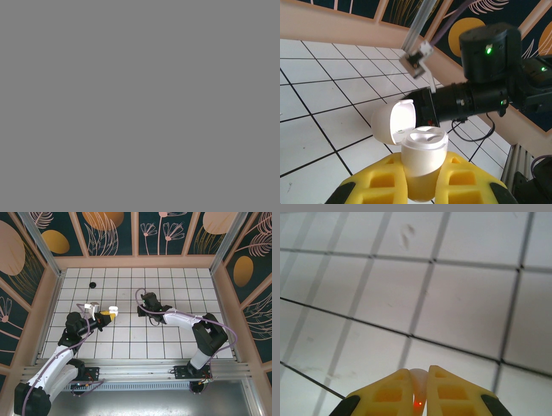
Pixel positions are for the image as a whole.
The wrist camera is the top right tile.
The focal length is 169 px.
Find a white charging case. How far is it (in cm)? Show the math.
Position in the image: (422, 146)
Endpoints: (388, 103), (435, 171)
Apparent size = sqrt((435 - 388)^2 + (171 - 103)^2) = 83 px
Actual size: about 3.8 cm
Distance = focal length * actual size / apparent size = 169 * 3.8 / 83 = 7.7 cm
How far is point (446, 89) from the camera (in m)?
0.26
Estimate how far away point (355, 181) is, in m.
0.06
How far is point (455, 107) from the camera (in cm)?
25.0
